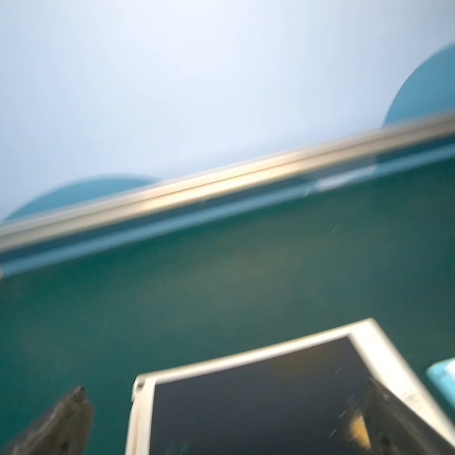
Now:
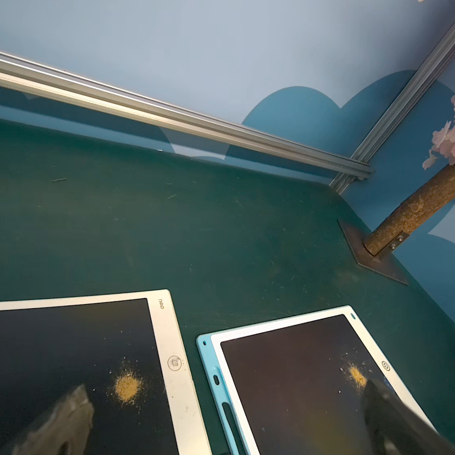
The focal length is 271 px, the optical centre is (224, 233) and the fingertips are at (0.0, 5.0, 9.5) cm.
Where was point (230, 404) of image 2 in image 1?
out of view
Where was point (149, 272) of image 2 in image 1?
[344, 306]
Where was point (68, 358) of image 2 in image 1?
[298, 402]
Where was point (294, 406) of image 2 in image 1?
out of view
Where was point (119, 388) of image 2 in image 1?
[356, 433]
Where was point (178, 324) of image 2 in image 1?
[400, 355]
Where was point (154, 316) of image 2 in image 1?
[366, 350]
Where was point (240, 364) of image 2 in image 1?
out of view
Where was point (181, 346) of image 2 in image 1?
[413, 380]
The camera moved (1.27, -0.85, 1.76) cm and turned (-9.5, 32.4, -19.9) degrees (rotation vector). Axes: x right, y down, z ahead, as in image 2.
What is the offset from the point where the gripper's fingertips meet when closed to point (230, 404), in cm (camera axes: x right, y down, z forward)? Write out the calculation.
Same point in image 1: out of view, so can't triangulate
Depth by eye: about 25.0 cm
Right of the camera: about 0.5 cm
Down from the camera: about 14.8 cm
Offset = (right, down, depth) - fingertips = (0.5, 14.8, 25.0) - (0.0, 5.0, 9.5) = (0.5, 9.8, 15.5) cm
Would the fingertips close on that exact spot? no
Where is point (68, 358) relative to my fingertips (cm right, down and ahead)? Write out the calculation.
Same point in image 1: (298, 402)
Lens distortion: small, but non-square pixels can throw off triangulation
Depth by eye: about 21.6 cm
Right of the camera: about -12.4 cm
Down from the camera: about 9.3 cm
Offset = (right, down, depth) - fingertips = (-12.4, 9.3, 21.6) - (0.0, 5.0, 9.5) = (-12.4, 4.3, 12.1) cm
Would the fingertips close on that exact spot? no
